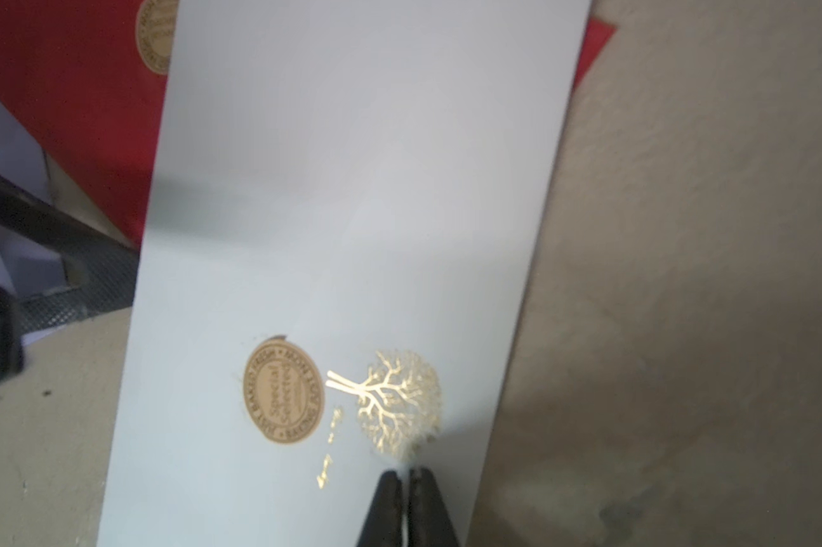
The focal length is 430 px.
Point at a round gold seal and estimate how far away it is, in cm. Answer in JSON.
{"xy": [283, 390], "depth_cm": 11.2}
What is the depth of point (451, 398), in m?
0.096
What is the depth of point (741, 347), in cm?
7.7
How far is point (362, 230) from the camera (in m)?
0.104
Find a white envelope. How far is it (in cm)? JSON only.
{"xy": [362, 149], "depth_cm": 10.3}
